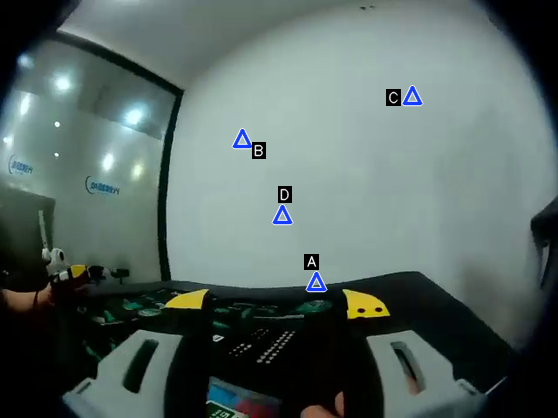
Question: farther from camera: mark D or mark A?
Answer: mark D

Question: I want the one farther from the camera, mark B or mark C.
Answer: mark B

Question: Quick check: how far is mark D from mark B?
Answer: roughly 42.3 centimeters

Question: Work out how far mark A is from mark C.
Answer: roughly 79.9 centimeters

